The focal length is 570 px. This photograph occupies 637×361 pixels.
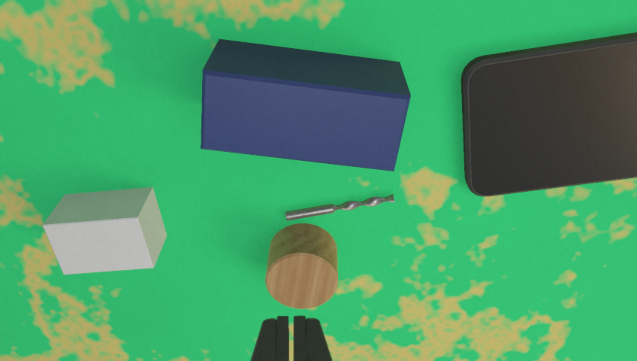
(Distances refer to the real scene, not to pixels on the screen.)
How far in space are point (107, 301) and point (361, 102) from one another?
198mm

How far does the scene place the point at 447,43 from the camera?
0.24 meters

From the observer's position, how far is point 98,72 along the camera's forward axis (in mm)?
253

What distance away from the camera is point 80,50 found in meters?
0.25

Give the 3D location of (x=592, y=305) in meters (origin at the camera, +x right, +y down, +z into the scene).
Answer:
(0.153, 0.070, 0.319)

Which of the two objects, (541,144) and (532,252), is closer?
(541,144)

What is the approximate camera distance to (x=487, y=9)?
237 mm

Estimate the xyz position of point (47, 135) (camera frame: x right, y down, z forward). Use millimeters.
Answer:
(-127, -21, 269)

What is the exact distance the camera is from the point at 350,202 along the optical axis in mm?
283

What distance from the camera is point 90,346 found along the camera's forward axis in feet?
1.12

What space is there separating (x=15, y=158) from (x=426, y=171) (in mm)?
198

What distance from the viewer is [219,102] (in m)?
0.22

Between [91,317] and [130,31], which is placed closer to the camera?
[130,31]

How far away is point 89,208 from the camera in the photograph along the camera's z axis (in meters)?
0.27

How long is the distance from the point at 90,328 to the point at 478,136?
24.2 centimetres

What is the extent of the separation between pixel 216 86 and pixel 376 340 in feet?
0.63

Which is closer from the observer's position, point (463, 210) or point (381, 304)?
point (463, 210)
